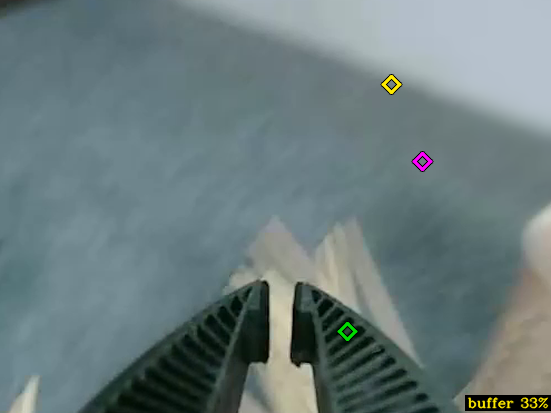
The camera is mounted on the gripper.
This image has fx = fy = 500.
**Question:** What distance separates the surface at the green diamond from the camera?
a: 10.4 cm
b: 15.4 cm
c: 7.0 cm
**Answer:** a

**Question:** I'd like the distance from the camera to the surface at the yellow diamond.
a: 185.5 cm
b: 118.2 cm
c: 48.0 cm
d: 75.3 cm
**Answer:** c

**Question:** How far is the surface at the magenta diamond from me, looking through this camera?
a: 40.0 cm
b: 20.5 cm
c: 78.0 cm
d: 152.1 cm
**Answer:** a

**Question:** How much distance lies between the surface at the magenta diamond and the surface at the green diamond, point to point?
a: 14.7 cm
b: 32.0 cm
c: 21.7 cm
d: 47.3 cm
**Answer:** b

